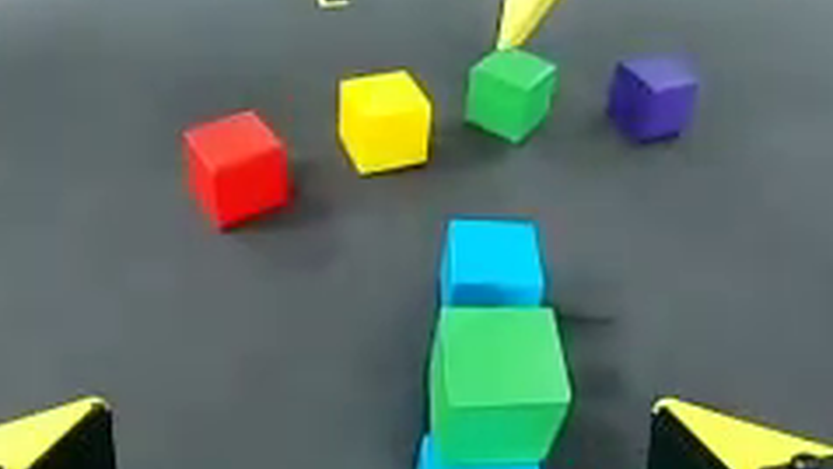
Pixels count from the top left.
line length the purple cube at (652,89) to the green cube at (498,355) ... 8.0 inches
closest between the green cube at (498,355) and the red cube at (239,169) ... the green cube
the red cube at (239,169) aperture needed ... 1.5 inches
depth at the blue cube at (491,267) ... 9.3 inches
